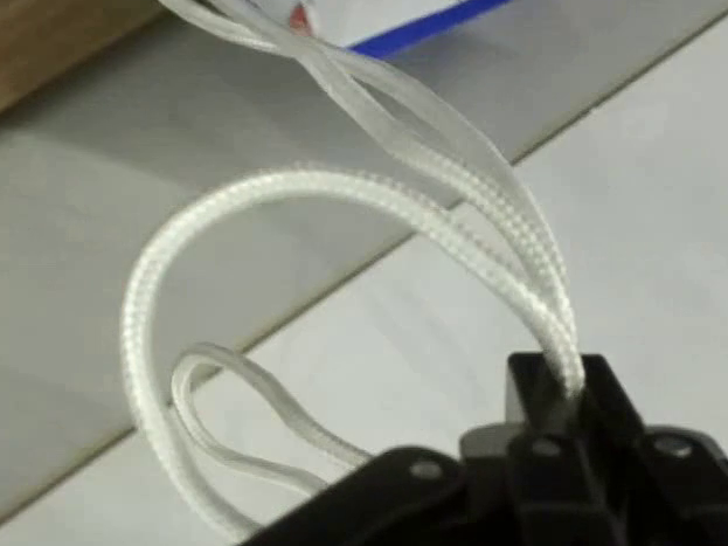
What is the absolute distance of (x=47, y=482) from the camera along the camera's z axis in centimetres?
39.1

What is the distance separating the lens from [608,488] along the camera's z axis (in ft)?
0.437

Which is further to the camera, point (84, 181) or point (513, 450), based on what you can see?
point (84, 181)

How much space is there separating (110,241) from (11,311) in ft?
0.201

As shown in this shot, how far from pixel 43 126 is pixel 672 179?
1.208 ft

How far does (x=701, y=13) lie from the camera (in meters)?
0.479

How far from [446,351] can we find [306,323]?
0.071 m

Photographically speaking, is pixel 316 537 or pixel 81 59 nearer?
pixel 316 537

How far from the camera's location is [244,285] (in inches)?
17.04

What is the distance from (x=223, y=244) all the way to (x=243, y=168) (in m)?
0.052

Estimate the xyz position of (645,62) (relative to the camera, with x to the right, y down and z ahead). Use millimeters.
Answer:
(155, -116, 467)

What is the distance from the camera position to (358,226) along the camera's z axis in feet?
1.440

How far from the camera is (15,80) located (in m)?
0.518

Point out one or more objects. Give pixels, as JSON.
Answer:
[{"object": "white rope", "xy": [309, 181]}]

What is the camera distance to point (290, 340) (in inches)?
15.97

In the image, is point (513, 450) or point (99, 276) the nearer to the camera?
point (513, 450)

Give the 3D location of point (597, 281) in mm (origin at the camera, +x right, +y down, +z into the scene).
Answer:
(107, 4, 386)

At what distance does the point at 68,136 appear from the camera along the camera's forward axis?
525 millimetres
